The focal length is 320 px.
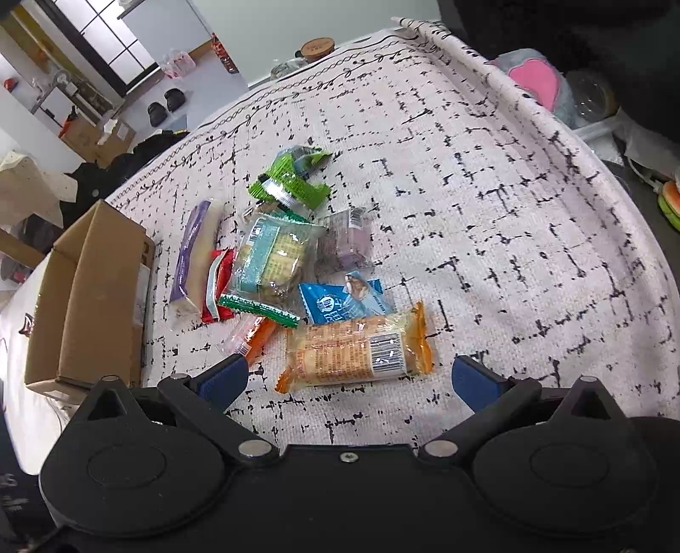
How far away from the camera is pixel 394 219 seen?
229 millimetres

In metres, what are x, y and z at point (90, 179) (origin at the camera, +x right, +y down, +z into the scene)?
(-1.214, -0.473, 1.059)

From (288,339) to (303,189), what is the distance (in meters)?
0.117

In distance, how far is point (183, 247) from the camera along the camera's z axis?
0.887 feet

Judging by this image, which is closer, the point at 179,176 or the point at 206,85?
the point at 179,176

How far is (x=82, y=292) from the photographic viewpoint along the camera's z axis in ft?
0.712

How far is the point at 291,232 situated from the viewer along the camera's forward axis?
8.58 inches

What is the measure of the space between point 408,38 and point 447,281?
33.1 cm

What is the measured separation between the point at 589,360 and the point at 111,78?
3.540 m

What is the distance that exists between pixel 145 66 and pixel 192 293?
10.412ft

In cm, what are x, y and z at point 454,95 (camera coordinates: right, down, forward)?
(10.1, -17.8, 25.7)

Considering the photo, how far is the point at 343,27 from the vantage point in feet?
3.273

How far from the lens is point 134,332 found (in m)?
0.265

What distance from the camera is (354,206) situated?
252 millimetres

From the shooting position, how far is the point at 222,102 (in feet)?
4.224

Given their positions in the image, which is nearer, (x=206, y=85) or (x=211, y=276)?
(x=211, y=276)
